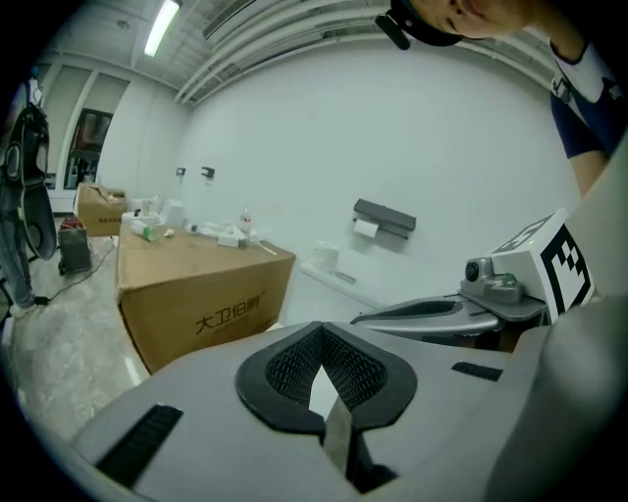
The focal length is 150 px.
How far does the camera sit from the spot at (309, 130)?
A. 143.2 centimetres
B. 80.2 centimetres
B
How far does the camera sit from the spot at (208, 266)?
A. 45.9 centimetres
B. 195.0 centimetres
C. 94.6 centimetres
A
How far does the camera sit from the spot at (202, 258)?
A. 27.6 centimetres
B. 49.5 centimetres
B
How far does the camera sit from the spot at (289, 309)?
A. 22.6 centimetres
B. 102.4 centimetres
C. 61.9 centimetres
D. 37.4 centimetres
C
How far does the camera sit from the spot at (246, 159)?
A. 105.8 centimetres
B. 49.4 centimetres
A
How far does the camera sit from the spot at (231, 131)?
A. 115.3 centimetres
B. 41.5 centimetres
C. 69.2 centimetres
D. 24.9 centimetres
A
